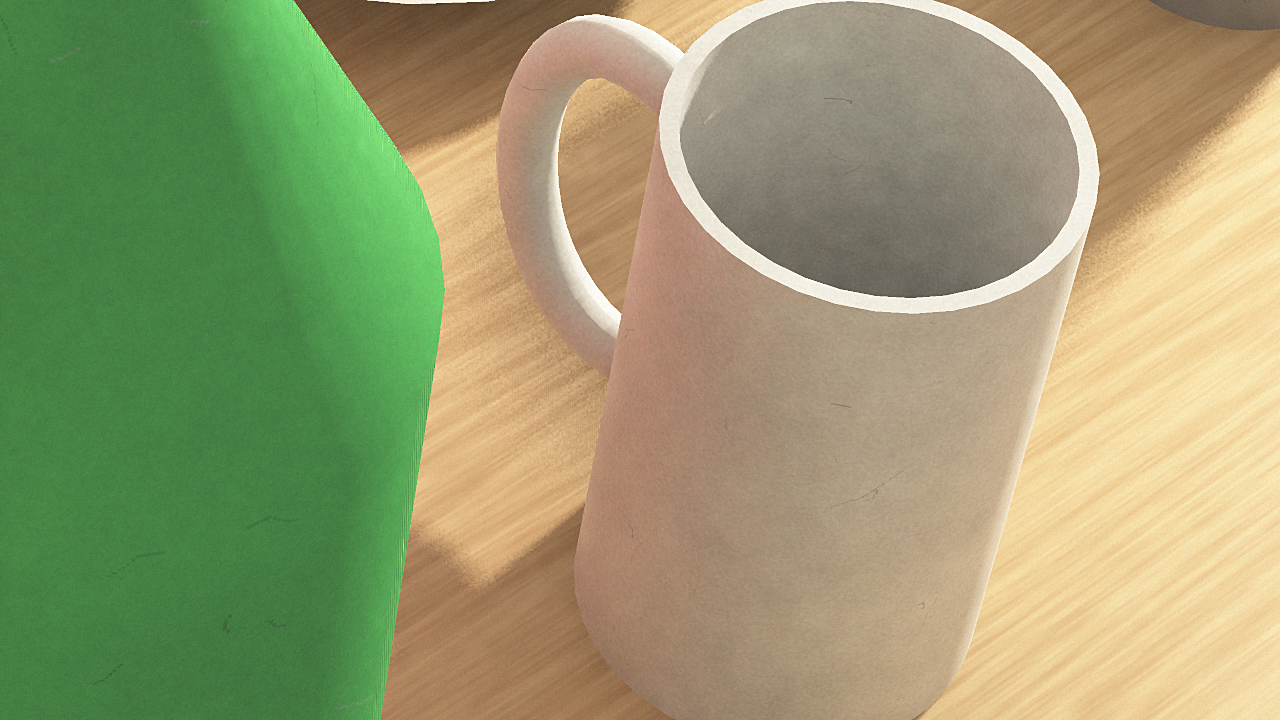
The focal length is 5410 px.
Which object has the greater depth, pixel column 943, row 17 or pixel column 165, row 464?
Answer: pixel column 943, row 17
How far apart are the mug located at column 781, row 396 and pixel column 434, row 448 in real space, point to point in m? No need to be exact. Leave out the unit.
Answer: 0.11
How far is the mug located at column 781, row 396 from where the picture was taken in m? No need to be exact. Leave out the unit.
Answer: 0.80
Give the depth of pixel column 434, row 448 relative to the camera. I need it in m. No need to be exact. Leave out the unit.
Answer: 0.90
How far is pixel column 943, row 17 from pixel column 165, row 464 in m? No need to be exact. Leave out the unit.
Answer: 0.28
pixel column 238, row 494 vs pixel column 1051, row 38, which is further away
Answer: pixel column 1051, row 38
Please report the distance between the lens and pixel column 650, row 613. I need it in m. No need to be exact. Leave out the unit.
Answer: 0.85
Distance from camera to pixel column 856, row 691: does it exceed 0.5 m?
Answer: Yes
